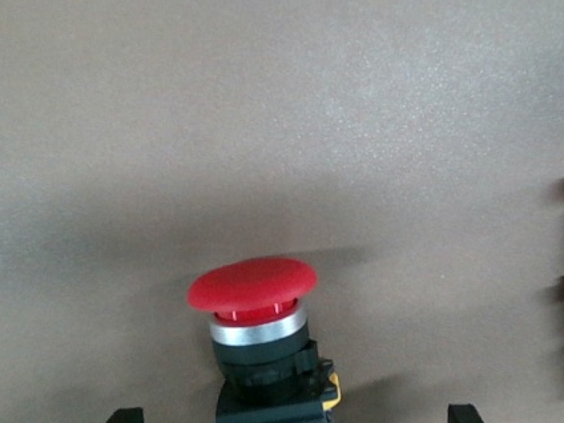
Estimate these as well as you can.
How far is the red-capped button from where the fingertips are?
Answer:
About 47 mm.
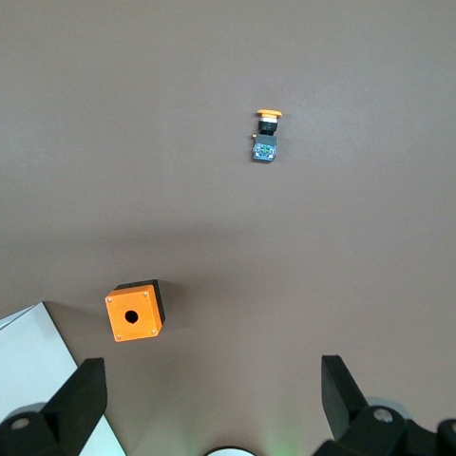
How far is the orange box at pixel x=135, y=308 from where the fingertips are?
Answer:
About 450 mm.
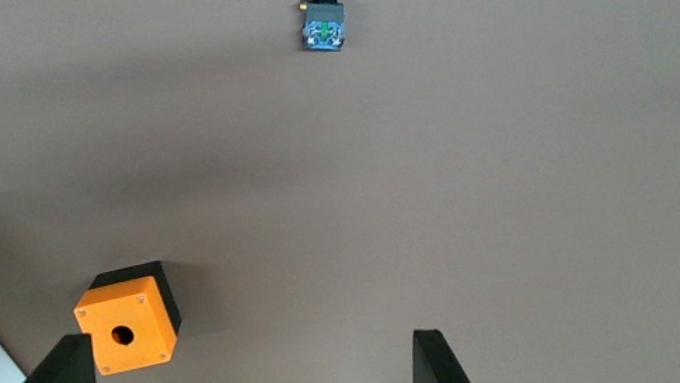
How far is the orange box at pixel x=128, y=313 from where the fingertips are?
Answer:
About 381 mm.
